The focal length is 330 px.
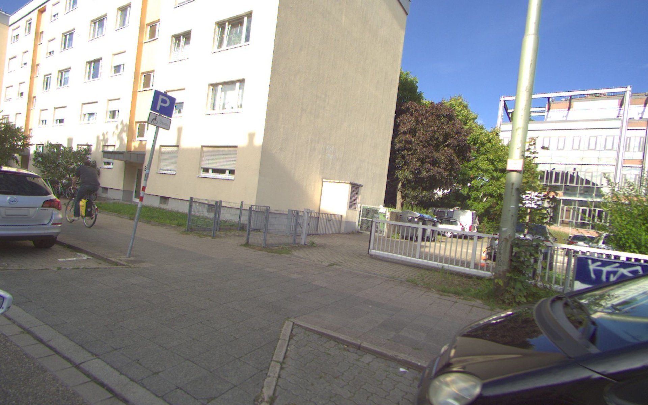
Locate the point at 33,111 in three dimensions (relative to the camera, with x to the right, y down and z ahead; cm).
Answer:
(-2559, -845, 2918)

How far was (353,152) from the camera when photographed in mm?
19112

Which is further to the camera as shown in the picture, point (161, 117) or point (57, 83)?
point (57, 83)

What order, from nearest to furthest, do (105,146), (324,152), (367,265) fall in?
(367,265) → (324,152) → (105,146)

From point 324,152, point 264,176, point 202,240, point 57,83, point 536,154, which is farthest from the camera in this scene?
point 57,83

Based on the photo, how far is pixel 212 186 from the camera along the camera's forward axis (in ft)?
48.6

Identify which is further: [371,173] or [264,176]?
[371,173]

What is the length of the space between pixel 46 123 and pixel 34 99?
226 inches

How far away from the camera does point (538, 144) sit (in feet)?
19.3

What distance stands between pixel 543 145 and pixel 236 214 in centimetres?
1107

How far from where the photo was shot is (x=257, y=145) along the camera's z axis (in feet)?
43.8

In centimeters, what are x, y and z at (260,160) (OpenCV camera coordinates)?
(-259, -196, 1322)

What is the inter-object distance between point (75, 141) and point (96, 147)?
340 cm

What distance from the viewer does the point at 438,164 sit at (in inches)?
907

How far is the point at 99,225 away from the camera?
9.51 m

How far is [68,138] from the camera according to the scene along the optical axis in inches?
939

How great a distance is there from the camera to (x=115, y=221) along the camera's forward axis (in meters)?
11.7

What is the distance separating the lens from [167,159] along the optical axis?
17.0 meters

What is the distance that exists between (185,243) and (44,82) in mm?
29046

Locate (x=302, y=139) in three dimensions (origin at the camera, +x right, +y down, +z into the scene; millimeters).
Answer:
(-1029, -3163, 15241)

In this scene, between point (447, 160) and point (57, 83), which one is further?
point (57, 83)

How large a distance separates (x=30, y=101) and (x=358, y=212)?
3175 cm

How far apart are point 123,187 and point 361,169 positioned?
547 inches
